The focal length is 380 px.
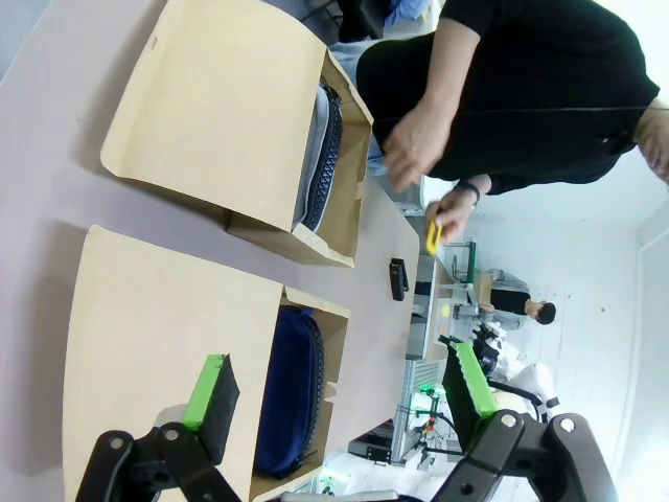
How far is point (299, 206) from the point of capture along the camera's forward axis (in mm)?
403

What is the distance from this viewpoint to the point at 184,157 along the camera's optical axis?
0.973ft

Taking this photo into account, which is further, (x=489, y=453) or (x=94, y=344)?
(x=94, y=344)

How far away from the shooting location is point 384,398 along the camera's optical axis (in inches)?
39.70

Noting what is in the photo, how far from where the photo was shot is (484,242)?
370.0 centimetres

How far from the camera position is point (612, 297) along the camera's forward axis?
10.102ft

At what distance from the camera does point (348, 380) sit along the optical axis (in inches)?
30.25

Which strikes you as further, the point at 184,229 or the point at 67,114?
the point at 184,229

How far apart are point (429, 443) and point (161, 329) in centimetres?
276.2

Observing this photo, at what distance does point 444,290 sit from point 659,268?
252.7 cm

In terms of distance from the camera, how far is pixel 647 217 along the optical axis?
2.876m

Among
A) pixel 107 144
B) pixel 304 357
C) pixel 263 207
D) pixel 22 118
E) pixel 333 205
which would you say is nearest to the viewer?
pixel 22 118

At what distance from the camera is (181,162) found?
0.295 meters

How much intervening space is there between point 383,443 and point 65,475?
2.330m

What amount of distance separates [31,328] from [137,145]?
17.3cm

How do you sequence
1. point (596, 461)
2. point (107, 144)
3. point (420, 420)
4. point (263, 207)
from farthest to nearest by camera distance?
point (420, 420)
point (263, 207)
point (107, 144)
point (596, 461)

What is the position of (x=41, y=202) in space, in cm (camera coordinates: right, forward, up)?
(-21.7, 21.9, 4.0)

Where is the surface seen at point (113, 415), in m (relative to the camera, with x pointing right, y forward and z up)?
(-0.160, 0.225, -0.115)

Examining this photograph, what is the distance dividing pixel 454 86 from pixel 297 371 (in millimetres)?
481

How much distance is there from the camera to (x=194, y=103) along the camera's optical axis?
303mm

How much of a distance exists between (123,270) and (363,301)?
618 mm

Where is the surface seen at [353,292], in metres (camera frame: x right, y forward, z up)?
(0.039, 0.764, -0.072)
